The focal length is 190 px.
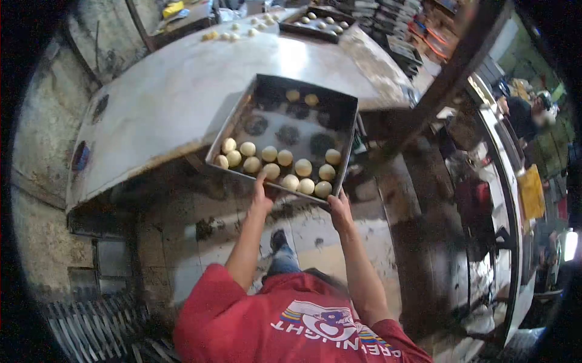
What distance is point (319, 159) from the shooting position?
60.9 cm

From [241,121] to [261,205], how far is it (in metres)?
0.363

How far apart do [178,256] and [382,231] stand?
1.813 metres

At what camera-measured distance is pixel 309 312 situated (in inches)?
10.40

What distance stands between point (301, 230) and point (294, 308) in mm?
1164

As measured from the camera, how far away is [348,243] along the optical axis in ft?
1.440

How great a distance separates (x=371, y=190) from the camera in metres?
1.489

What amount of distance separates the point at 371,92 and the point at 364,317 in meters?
0.837

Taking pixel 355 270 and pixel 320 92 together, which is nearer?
pixel 355 270

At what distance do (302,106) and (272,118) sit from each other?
0.397 feet

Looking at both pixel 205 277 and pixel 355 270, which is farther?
pixel 355 270

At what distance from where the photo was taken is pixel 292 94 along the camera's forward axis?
2.135 feet

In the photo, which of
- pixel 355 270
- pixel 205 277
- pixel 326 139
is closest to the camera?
pixel 205 277

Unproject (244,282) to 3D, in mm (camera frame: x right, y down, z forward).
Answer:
(-129, 245, 414)

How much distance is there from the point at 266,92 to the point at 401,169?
51.68 inches

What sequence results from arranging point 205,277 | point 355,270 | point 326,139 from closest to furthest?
1. point 205,277
2. point 355,270
3. point 326,139

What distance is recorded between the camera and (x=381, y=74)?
0.748 metres

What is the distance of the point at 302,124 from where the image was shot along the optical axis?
0.646 m

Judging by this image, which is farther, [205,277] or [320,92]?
[320,92]

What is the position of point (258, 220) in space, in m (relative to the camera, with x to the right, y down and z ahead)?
(-0.098, 0.092, 0.484)

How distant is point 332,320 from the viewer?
246mm

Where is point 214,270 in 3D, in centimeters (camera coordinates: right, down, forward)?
(-16.3, 16.9, 31.9)

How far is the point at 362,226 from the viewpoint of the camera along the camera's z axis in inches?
56.39
